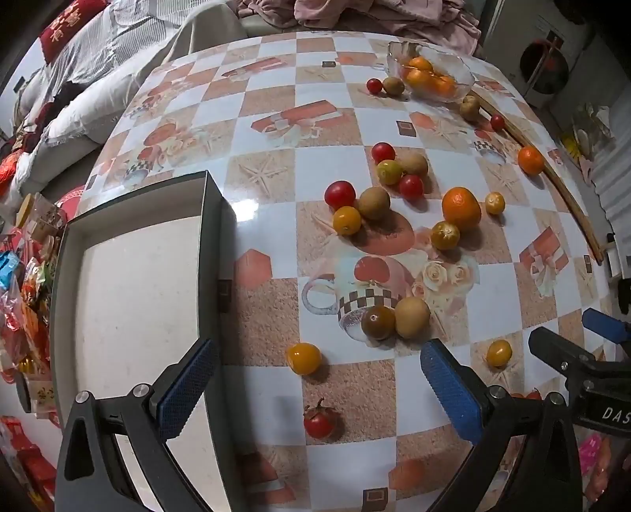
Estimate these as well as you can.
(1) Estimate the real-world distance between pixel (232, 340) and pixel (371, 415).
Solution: 115 mm
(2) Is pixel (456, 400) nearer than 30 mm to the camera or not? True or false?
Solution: False
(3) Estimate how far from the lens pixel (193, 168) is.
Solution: 212 mm
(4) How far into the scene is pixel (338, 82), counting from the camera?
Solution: 250 mm
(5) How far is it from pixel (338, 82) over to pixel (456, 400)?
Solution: 344 mm
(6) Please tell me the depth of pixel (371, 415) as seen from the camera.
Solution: 148 mm
